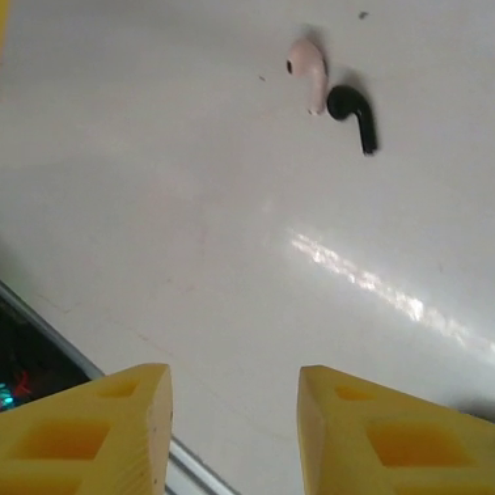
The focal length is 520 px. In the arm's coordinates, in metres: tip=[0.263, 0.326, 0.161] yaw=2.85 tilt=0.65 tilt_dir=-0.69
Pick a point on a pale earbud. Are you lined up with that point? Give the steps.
Pale earbud: at (304, 60)
Going straight down, the gripper lands at: (439, 223)
Offset right in the image ≈ -0.061 m
Offset up in the image ≈ 0.065 m
Image right, in the arm's axes = (cos(yaw), sin(yaw)) = (cos(2.85), sin(2.85)) = (-0.958, 0.287)
Image up, in the arm's axes = (-sin(yaw), cos(yaw)) = (-0.287, -0.958)
Move = offset right × image right + offset up × image up = -0.061 × (-0.958, 0.287) + 0.065 × (-0.287, -0.958) = (0.040, -0.080) m
New position = tip + move = (0.263, 0.326) + (0.040, -0.080) = (0.303, 0.246) m
Distance to move = √(0.040² + (-0.080)²) = 0.089 m
Lined up (within 0.02 m)? 0.089 ≥ 0.02, so no
